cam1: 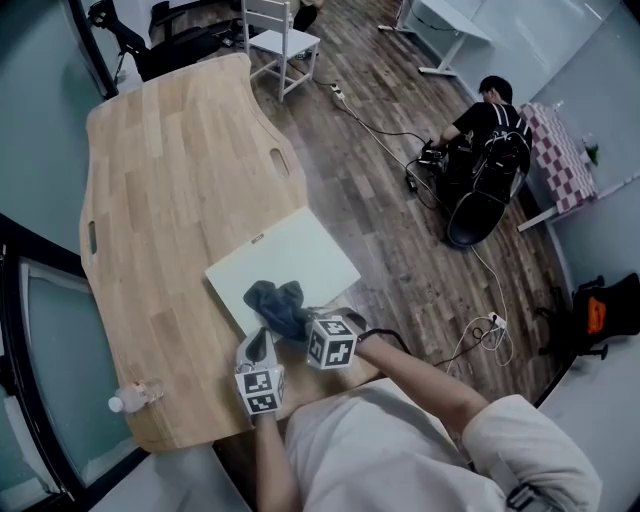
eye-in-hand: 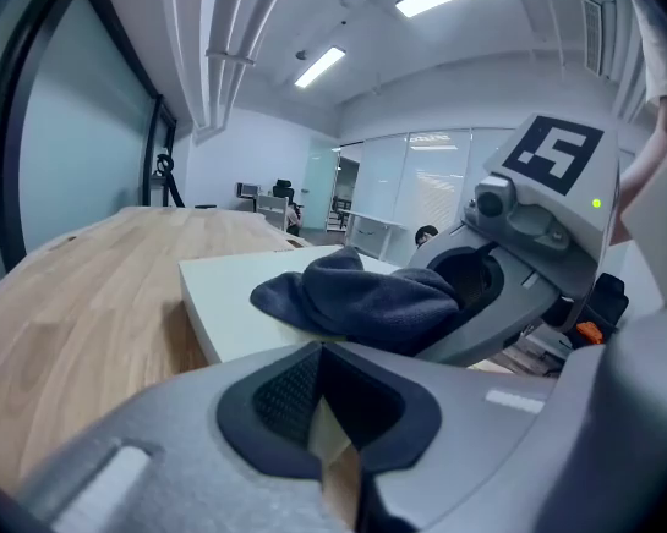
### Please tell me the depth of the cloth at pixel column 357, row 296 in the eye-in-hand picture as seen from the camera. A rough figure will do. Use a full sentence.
The distance between the camera and the cloth at pixel column 357, row 296 in the eye-in-hand picture comes out to 0.1 meters.

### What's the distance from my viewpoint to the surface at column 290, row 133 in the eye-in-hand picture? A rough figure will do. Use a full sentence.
The distance between the lens and the surface at column 290, row 133 in the eye-in-hand picture is 3.5 meters.

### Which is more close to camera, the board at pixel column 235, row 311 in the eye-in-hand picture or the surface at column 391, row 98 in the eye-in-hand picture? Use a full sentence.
Between the surface at column 391, row 98 in the eye-in-hand picture and the board at pixel column 235, row 311 in the eye-in-hand picture, the nearer to the camera turns out to be the board at pixel column 235, row 311 in the eye-in-hand picture.

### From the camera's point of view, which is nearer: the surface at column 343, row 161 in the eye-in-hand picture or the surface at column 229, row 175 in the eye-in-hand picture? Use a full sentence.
Of the surface at column 229, row 175 in the eye-in-hand picture and the surface at column 343, row 161 in the eye-in-hand picture, the one nearer the lens is the surface at column 229, row 175 in the eye-in-hand picture.

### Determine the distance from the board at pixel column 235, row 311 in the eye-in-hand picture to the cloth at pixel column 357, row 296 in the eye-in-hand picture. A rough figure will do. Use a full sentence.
Measured in 3D, the distance from the board at pixel column 235, row 311 in the eye-in-hand picture to the cloth at pixel column 357, row 296 in the eye-in-hand picture is 0.1 meters.

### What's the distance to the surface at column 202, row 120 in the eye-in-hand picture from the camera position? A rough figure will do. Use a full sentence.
The surface at column 202, row 120 in the eye-in-hand picture has a depth from the camera of 2.1 meters.

